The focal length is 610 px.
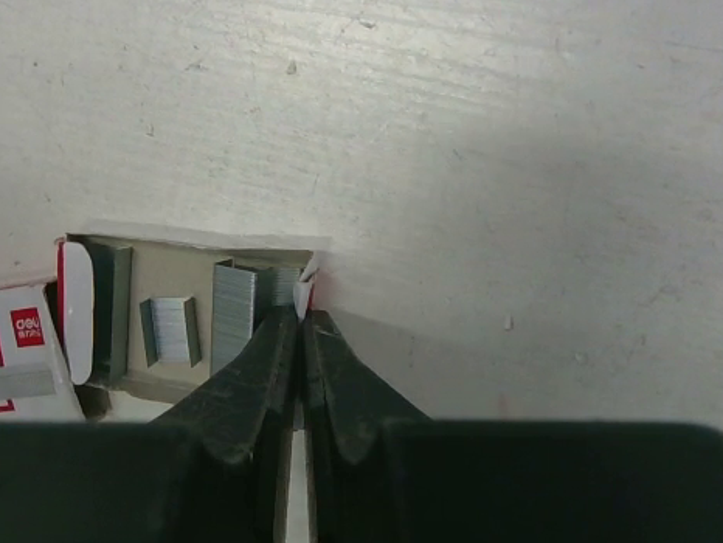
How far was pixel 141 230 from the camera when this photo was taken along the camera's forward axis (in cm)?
15.4

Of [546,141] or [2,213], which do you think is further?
[2,213]

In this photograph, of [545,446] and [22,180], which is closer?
[545,446]

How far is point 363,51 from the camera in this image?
0.449 ft

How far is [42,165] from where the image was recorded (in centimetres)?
15.5

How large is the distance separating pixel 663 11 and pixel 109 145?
13.0cm

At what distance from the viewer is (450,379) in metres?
0.149

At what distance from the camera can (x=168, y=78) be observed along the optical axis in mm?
145

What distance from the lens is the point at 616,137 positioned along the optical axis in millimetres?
132

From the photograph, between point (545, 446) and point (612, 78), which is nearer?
point (545, 446)

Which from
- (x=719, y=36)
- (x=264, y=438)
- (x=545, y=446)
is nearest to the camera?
(x=545, y=446)

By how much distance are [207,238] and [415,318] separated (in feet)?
0.181

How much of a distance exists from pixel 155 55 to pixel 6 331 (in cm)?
8.3

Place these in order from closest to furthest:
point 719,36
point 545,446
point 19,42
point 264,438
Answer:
point 545,446
point 264,438
point 719,36
point 19,42

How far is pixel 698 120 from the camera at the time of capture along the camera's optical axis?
12.9 cm

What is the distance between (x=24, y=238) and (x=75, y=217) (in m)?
0.018

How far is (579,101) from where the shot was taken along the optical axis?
0.433ft

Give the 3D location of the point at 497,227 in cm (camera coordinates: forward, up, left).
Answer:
(14.0, 1.0, -3.0)

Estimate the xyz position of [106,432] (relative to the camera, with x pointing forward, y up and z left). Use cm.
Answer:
(3.3, -0.9, 1.4)

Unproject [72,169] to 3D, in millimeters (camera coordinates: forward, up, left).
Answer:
(154, 27, 76)

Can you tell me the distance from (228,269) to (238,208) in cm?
1.6

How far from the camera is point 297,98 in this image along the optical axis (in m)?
0.141

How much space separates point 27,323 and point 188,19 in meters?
0.088
